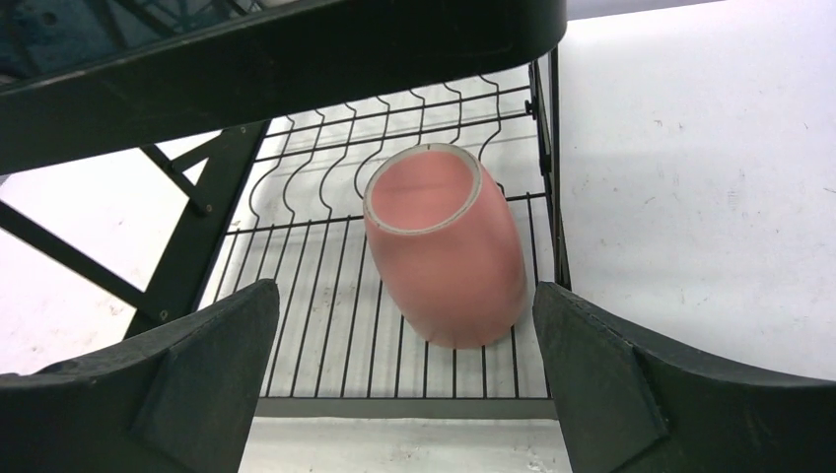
Question: Would the tool's pointing direction hit within 1 centimeter of the pink mug? Return a boolean.
Answer: False

Question: what's the forward distance to the pink mug from the fingertips along the approach axis
No need to be exact.
Answer: I'd say 4 centimeters.

